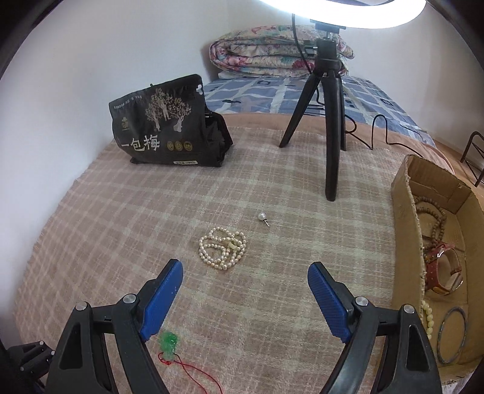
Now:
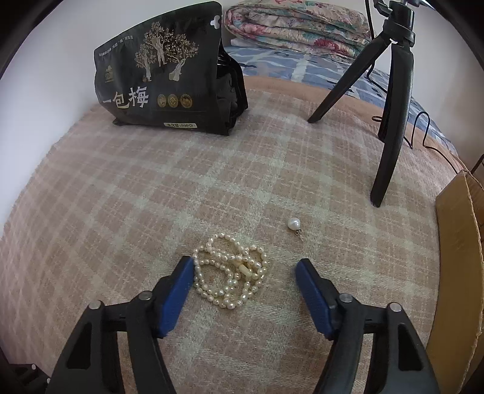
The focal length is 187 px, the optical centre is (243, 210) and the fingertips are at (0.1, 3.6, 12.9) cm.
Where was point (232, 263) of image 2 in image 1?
[224, 243]
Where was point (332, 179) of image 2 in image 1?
[292, 187]
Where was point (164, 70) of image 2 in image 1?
[169, 123]
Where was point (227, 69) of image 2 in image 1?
[213, 118]
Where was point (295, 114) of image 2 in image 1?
[269, 143]
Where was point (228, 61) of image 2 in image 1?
[212, 114]
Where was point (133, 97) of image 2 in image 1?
[147, 142]
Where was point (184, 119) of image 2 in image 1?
[188, 158]
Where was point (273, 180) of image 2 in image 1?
[249, 193]
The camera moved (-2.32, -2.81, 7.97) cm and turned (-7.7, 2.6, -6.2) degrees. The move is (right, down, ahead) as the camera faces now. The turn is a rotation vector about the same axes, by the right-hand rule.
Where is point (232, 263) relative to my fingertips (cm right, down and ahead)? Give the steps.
Same point in image 1: (224, 243)
Lens distortion: small
Without the rotation = (224, 243) rotated by (7.7, -2.6, 6.2) degrees = (214, 215)
Disparity in y = 215 - 263 = -48 px
Pixels from centre = 215 - 210 = 5 px
Depth = (focal length · move down - pixels from centre · move ahead) / disparity = (187 · (-2.81) - 5 · 7.97) / (-48) = (-525.47 - 39.85) / (-48) = -565.32 / (-48) = 11.8 cm
Right of the camera = (x - centre x) · depth / focal length = (232 - 243) · 11.8 / 187 = -0.7 cm
Down from the camera = (y - centre y) · depth / focal length = (263 - 210) · 11.8 / 187 = 3.3 cm
From the fingertips = (right, down, depth) - fingertips = (-0.7, 3.3, 11.8) - (0.1, 3.6, 12.9) = (-0.8, -0.3, -1.1) cm
Between the fingers? yes
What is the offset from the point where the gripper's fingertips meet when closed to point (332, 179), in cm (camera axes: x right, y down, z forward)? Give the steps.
Same point in image 1: (292, 187)
Lens distortion: too large to triangulate
Depth ≈ 15.5 cm
Right of the camera ≈ 8.1 cm
Down from the camera ≈ -2.8 cm
From the fingertips = (right, down, depth) - fingertips = (8.1, -2.8, 15.5) - (0.1, 3.6, 12.9) = (8.0, -6.4, 2.6) cm
Between the fingers? no
